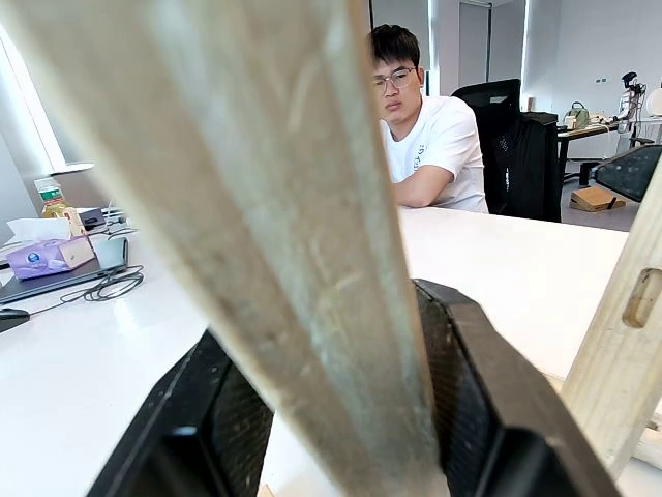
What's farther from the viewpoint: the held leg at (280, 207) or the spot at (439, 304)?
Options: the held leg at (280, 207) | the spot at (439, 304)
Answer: the spot at (439, 304)
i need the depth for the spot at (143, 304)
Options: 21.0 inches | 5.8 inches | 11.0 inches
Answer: 21.0 inches
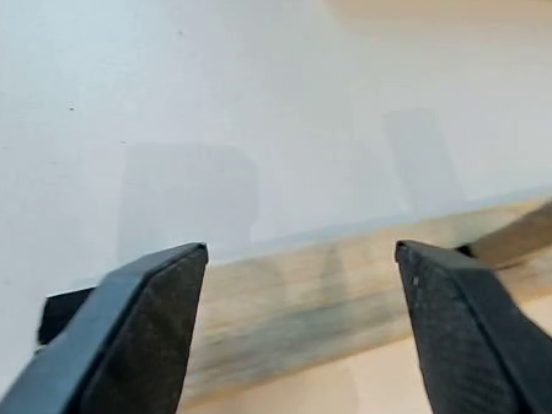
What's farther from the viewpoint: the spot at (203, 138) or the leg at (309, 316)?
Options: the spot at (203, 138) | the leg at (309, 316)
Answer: the spot at (203, 138)
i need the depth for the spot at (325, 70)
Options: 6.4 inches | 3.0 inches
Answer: 6.4 inches
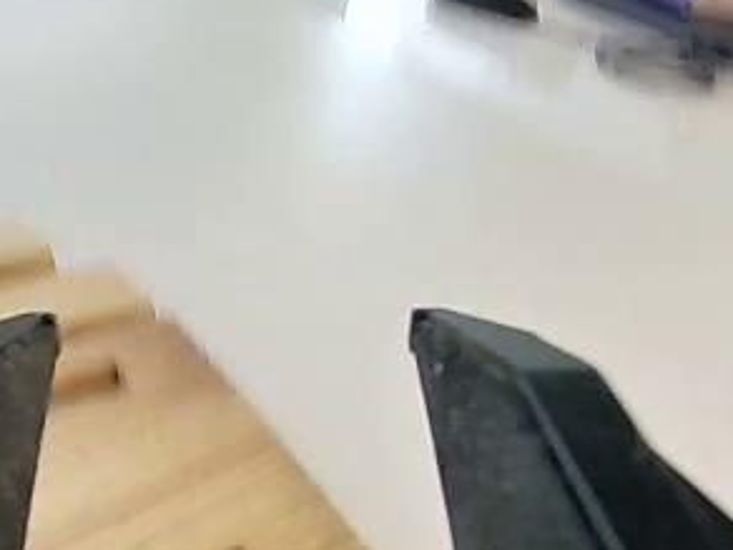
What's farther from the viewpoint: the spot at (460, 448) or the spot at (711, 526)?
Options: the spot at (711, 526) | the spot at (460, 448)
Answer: the spot at (460, 448)
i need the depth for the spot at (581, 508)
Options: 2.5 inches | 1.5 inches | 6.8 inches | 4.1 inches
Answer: 2.5 inches
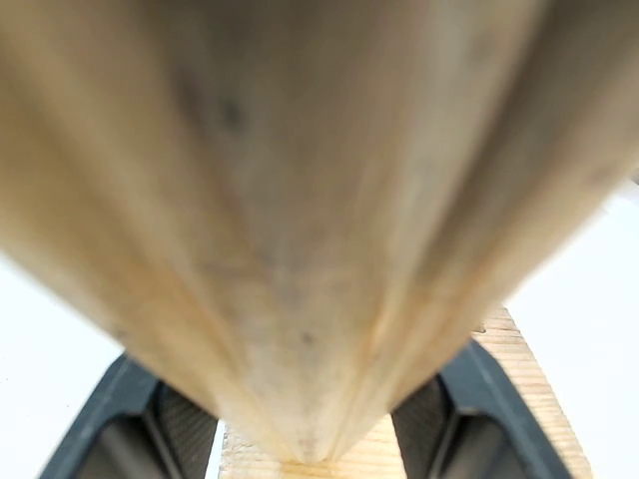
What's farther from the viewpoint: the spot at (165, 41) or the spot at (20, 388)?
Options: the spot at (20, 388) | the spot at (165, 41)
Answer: the spot at (20, 388)
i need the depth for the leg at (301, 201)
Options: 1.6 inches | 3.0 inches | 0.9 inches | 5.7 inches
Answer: 1.6 inches
